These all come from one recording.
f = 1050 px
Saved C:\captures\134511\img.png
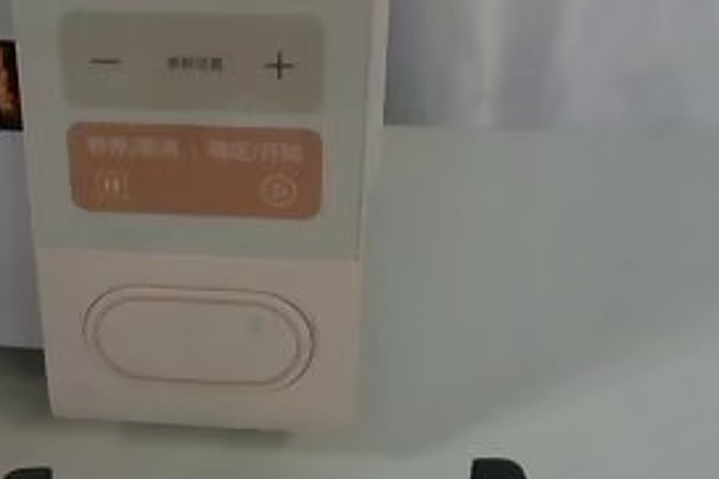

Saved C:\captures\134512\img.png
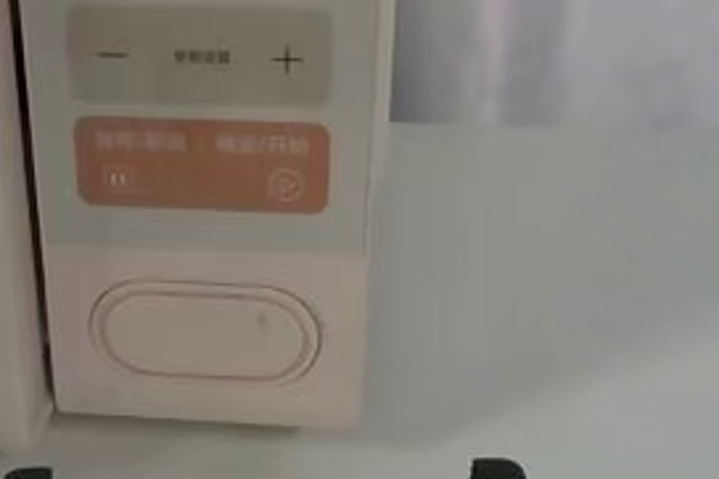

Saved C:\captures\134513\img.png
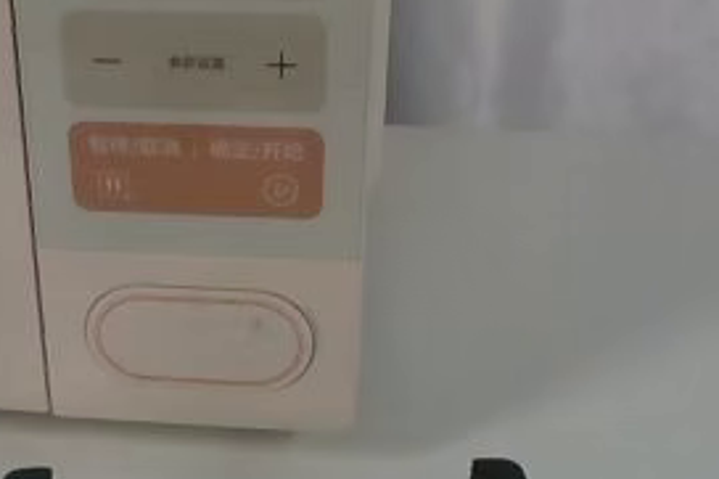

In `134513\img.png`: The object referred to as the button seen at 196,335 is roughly 2 in long.
